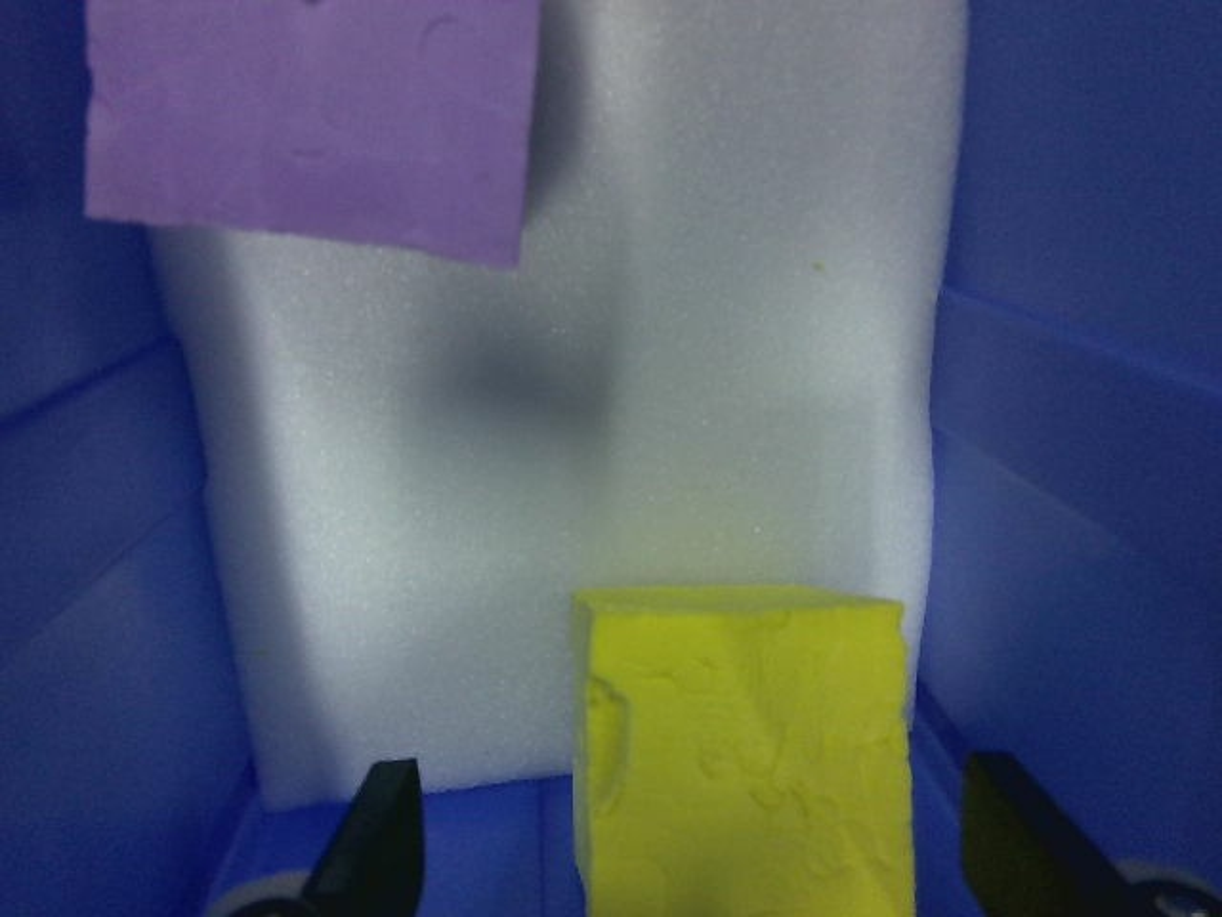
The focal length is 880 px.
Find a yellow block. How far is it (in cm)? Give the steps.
Location: (745, 753)
Endpoints: (581, 751), (907, 751)
Size in the image = 907 − 581 = 326 px
Real size ≈ 6.0 cm
Distance = focal length × real size ÷ size in the image = 880 × 6.0 ÷ 326 = 16.2 cm
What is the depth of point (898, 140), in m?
0.189
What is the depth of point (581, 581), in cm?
21.4
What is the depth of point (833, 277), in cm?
19.7
